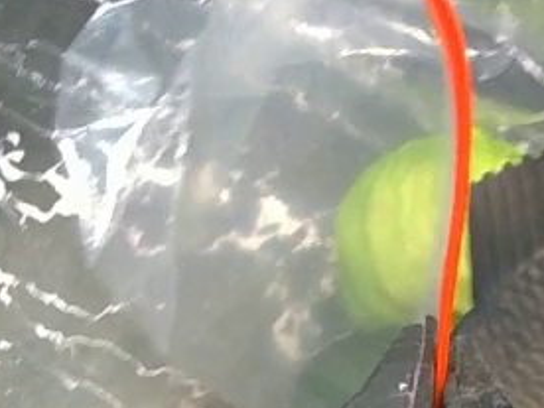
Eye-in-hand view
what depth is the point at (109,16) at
414 mm.
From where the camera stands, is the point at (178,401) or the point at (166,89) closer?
The point at (178,401).
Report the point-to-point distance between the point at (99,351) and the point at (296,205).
98 mm.
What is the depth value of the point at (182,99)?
395 mm.
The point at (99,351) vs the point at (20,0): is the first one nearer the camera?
Yes.
